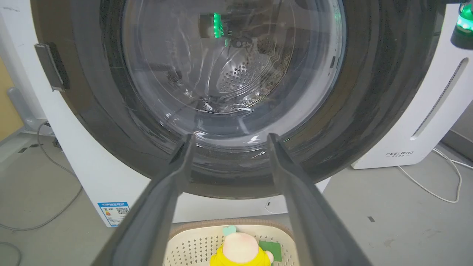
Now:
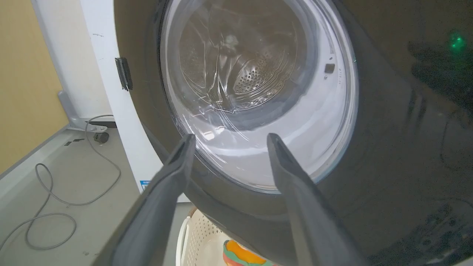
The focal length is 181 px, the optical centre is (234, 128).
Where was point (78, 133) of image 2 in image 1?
[35, 137]
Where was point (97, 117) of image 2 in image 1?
hidden
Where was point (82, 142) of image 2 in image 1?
[38, 148]
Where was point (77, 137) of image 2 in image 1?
[34, 142]
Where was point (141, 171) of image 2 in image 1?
[97, 193]
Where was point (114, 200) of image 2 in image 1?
[70, 223]
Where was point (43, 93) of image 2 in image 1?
out of view
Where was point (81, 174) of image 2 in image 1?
[33, 189]
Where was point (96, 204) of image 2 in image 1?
[48, 228]
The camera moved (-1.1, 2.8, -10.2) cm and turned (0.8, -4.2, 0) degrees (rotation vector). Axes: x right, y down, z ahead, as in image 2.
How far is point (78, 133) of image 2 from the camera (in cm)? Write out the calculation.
Same point in image 1: (35, 137)
Lens distortion: too large to triangulate
Depth ≈ 96.5 cm
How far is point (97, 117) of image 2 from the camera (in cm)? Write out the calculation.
Same point in image 1: hidden, so can't triangulate
Depth ≈ 98.6 cm
